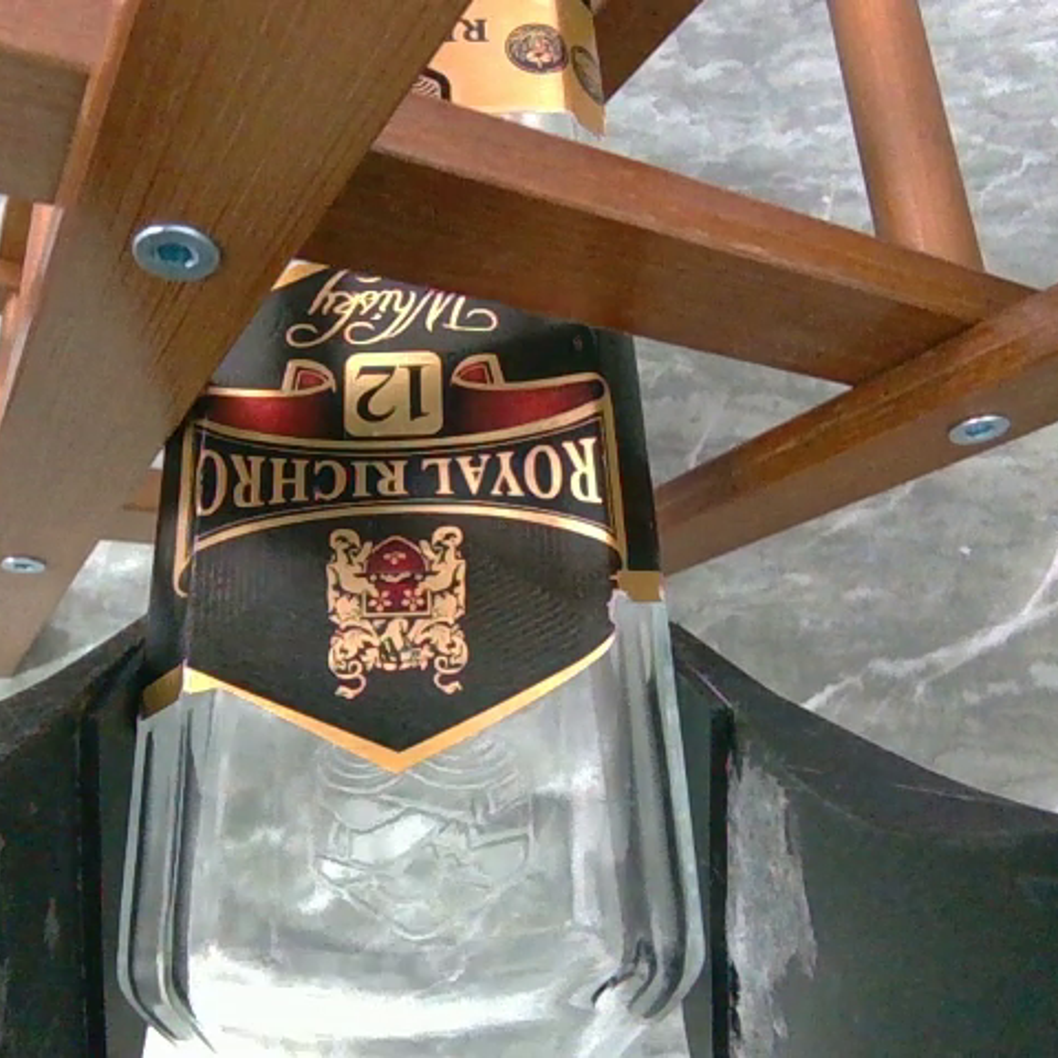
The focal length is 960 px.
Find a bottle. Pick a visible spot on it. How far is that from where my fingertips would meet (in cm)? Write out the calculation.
Where the fingertips would meet: pixel (427, 645), depth ≈ 14.9 cm
Bottle: pixel (411, 891), depth ≈ 9.9 cm
Forward = object depth - fingertip depth = 9.9 - 14.9 = -5.0 cm
Right of the fingertips ≈ 0.0 cm
Down from the fingertips ≈ 1.9 cm
Distance = √(forward² + right² + down²) = √((-5.0)² + 0.0² + 1.9²) = 5.3 cm
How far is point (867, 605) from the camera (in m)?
0.205
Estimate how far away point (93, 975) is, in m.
0.106
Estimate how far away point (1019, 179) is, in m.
0.224
